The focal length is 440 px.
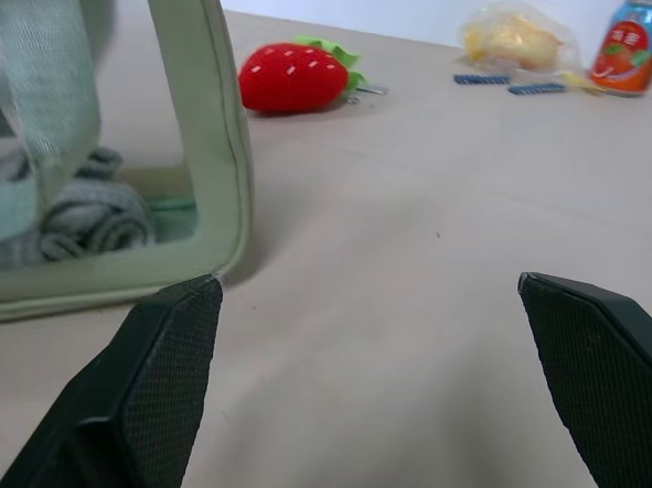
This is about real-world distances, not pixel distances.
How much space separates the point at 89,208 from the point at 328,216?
0.398 feet

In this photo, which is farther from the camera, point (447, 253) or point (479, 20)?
point (479, 20)

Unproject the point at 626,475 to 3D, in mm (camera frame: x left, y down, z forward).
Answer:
(-46, 36, 65)

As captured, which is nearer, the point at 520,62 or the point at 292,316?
the point at 292,316

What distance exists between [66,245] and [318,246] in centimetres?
11.5

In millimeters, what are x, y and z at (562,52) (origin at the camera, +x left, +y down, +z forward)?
(-282, -229, 508)

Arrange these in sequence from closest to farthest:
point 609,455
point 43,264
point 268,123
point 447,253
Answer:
point 609,455 < point 43,264 < point 447,253 < point 268,123

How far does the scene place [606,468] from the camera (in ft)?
0.23

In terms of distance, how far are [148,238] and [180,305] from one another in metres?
0.13

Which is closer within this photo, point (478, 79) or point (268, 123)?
point (268, 123)

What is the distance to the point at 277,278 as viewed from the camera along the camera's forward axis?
209 millimetres

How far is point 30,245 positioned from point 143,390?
14.7 centimetres

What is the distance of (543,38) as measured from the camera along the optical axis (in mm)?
503

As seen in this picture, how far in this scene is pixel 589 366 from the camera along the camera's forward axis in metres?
0.07

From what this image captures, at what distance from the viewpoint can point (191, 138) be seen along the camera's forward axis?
0.551 ft

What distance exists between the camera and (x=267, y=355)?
0.569 ft

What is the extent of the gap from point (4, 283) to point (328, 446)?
147 mm

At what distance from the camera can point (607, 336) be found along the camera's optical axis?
2.74 inches

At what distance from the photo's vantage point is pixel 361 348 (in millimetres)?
176

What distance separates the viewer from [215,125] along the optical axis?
0.548ft

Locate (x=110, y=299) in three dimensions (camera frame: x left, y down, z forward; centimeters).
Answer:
(9.5, 2.4, 19.0)

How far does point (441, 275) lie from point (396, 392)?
71 millimetres

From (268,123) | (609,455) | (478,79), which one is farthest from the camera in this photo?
(478,79)
